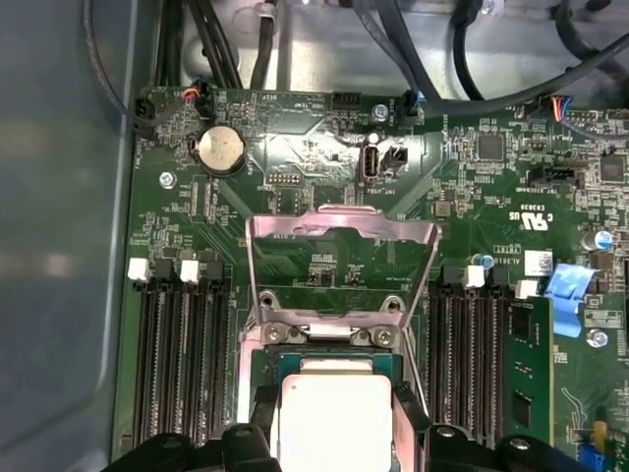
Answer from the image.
**Question:** Is it the case that the cpu at (334, 424) is closer to the camera than the cover at (339, 219)?
**Answer:** No.

**Question:** What distance separates point (388, 332) from the camera in millimetres?
**Answer:** 164mm.

**Question:** Calculate the distance from the cpu at (334, 424) to the cover at (339, 219). (Unit: millimetres)
**Answer:** 81mm.

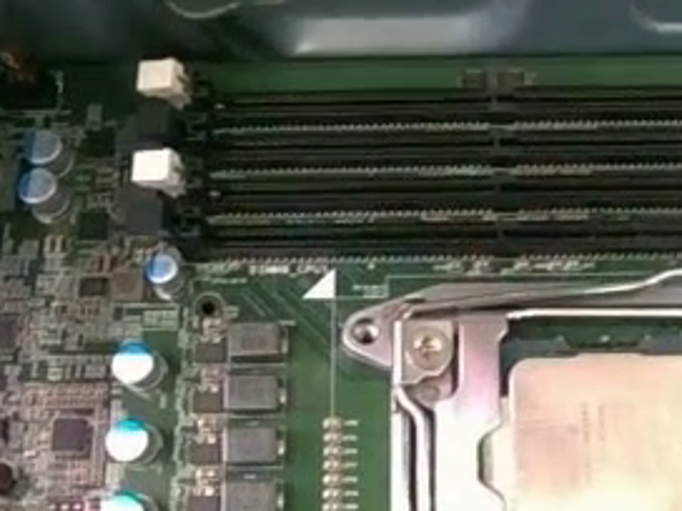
**Question:** Is it the case that point (307, 139) is closer to the camera than point (570, 509)?
**Answer:** No.

**Question:** What distance separates the cpu cover at (450, 449) from the camera in millimetres?
**Answer:** 185mm.

**Question:** Calculate the distance from the cpu cover at (450, 449) to point (595, 306). (Unit: millimetres)
**Answer:** 41mm.

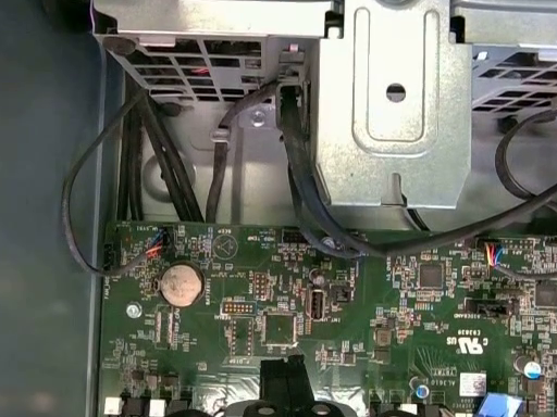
**Question:** Is it the case that point (423, 223) is closer to the camera than the metal drive cage at (392, 65)?
**Answer:** No.

**Question:** What distance separates point (21, 301) from the camera in millimetres?
**Answer:** 143mm.

**Question:** Calculate the distance from point (21, 301) to the metal drive cage at (392, 65). (Unit: millimetres)
**Answer:** 145mm.

